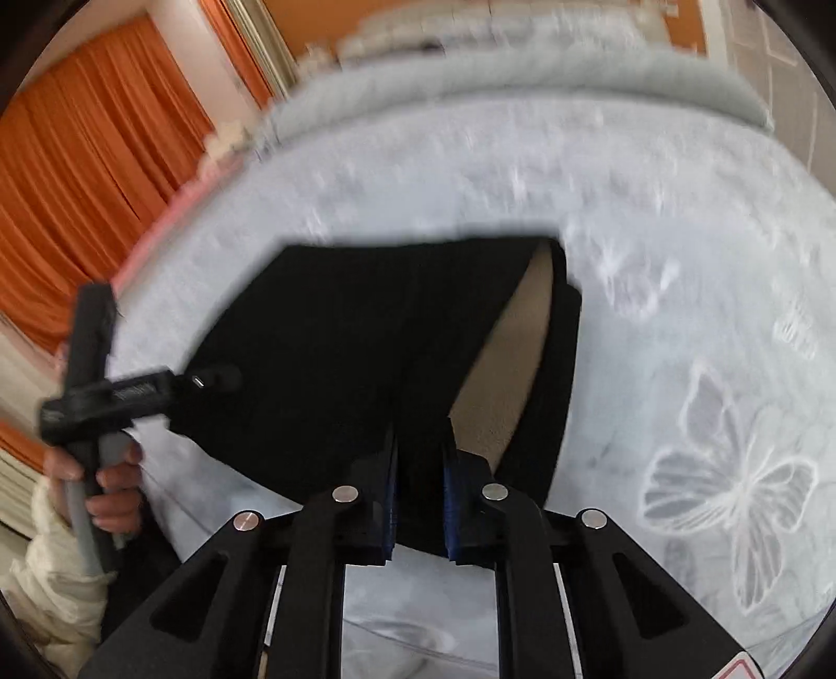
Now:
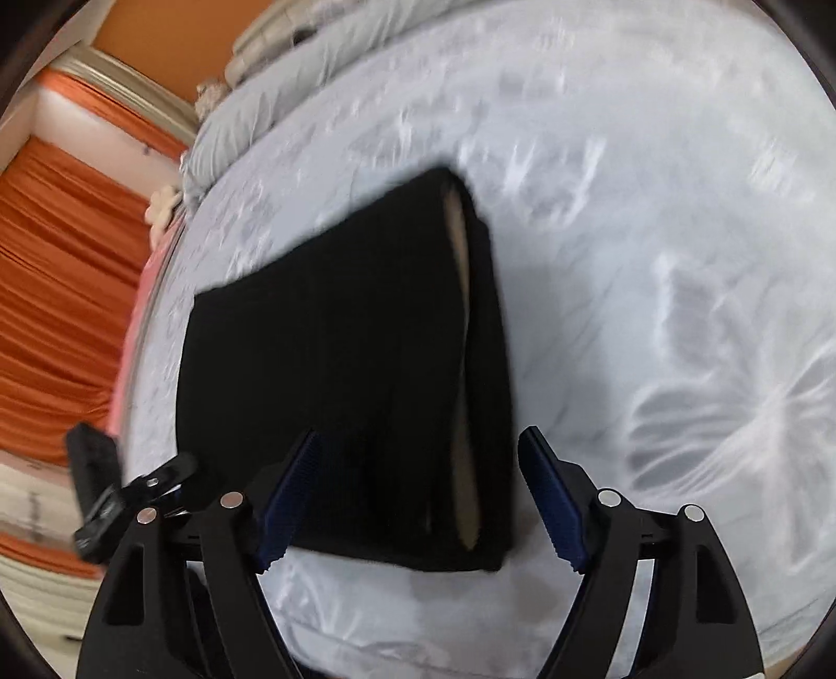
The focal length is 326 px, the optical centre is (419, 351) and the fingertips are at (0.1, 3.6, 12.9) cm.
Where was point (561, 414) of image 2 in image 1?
[606, 449]
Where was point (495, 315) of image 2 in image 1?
[570, 366]
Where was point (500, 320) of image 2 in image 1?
[573, 371]
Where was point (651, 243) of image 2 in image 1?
[693, 351]
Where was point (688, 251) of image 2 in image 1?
[715, 365]
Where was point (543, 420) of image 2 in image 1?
[592, 450]
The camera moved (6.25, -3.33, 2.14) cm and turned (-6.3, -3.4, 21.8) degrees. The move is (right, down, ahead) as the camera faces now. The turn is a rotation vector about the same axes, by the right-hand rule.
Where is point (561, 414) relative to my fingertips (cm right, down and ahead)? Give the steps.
Match in image 1: (606, 449)
Lens distortion: too large to triangulate
Estimated depth ~ 13.1 cm
Right of the camera ~ 6.2 cm
Down from the camera ~ 2.8 cm
From the fingertips = (right, down, depth) - fingertips = (6.2, 2.8, 13.1) - (0.1, 3.6, 12.9) = (6.1, -0.8, 0.2) cm
Would the fingertips close on that exact spot? no
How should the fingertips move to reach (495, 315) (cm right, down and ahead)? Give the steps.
Match in image 1: (570, 366)
Lens distortion: too large to triangulate
Estimated depth ~ 15.4 cm
Right of the camera = (x - centre x) * depth / focal length = (495 - 419) * 15.4 / 326 = 3.6 cm
Down from the camera = (y - centre y) * depth / focal length = (315 - 351) * 15.4 / 326 = -1.7 cm
From the fingertips = (right, down, depth) - fingertips = (3.6, -1.7, 15.4) - (0.1, 3.6, 12.9) = (3.5, -5.3, 2.5) cm
Would the fingertips close on that exact spot? no
